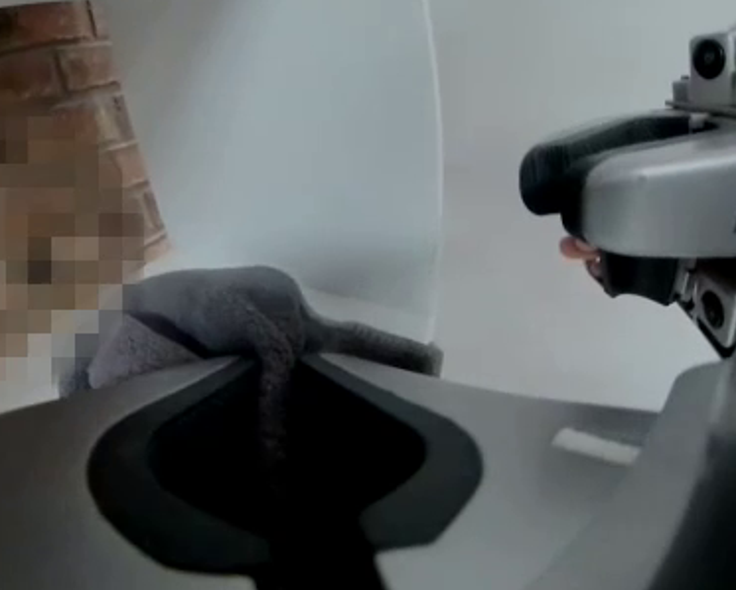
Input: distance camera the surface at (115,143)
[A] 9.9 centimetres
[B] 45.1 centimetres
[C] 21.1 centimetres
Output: [C]
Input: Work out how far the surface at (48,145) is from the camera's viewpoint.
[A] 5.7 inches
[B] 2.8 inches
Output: [A]
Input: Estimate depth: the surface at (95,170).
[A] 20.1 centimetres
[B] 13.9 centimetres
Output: [A]
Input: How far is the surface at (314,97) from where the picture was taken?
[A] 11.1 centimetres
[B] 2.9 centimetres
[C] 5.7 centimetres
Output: [A]
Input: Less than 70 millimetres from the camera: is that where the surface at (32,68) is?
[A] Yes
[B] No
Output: [B]
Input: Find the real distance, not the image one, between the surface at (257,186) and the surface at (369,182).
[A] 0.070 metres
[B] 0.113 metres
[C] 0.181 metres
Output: [A]
